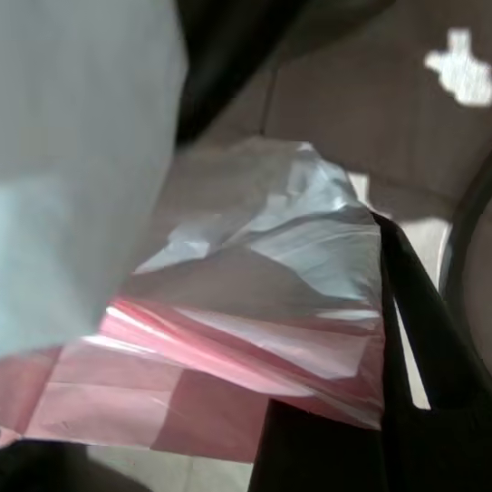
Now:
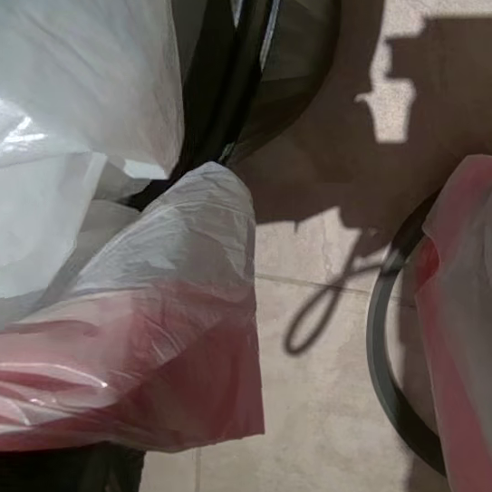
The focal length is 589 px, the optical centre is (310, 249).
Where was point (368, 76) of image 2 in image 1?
out of view
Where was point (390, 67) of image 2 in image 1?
out of view
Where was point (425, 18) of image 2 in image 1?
out of view
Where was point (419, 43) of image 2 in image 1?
out of view
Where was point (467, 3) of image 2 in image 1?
out of view
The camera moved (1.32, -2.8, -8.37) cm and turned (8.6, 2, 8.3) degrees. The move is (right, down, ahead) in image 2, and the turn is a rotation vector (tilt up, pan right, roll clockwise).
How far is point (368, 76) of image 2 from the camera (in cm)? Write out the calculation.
In image 1: out of view, so can't triangulate
Depth ≈ 39.5 cm
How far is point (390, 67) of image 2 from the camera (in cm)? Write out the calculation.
In image 1: out of view, so can't triangulate
Depth ≈ 39.1 cm
